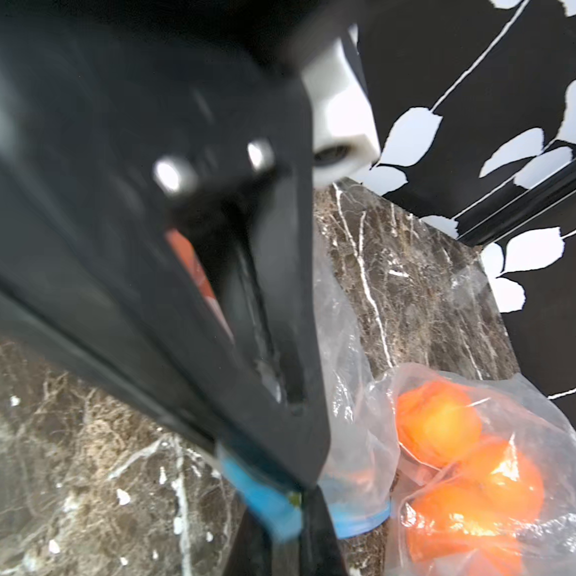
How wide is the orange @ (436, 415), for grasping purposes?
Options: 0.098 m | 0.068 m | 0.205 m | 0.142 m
0.068 m
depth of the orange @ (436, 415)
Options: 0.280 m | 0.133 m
0.280 m
